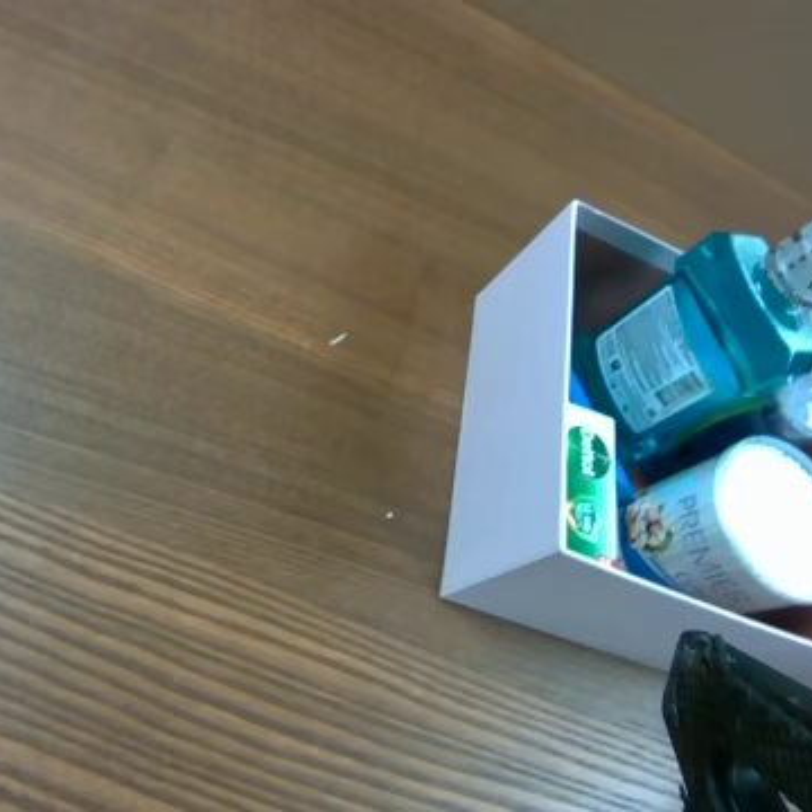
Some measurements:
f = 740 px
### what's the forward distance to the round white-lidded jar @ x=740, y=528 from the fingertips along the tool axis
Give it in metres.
Approximately 0.201 m

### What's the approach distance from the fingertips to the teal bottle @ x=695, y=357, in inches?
Approximately 9.7 in

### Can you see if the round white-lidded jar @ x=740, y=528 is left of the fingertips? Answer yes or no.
No

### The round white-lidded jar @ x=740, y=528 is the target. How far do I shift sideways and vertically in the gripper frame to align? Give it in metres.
Right by 0.191 m and down by 0.122 m

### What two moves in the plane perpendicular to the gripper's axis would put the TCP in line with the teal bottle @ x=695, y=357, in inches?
Right by 7.0 in and down by 2.2 in

